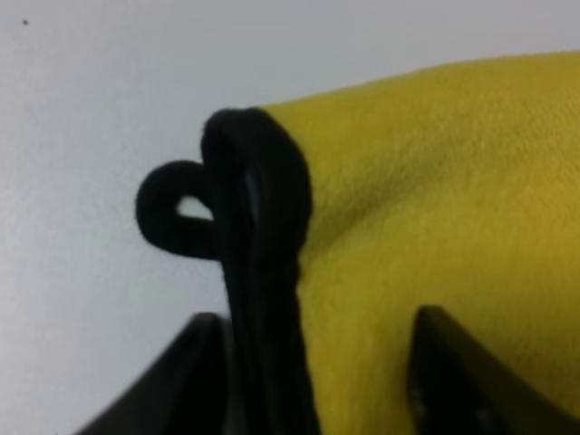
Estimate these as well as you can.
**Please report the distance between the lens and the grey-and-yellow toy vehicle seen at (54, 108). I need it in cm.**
No grey-and-yellow toy vehicle in this image

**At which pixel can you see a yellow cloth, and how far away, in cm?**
(435, 181), 12.0 cm

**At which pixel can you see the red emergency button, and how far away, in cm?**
Can't see any red emergency button

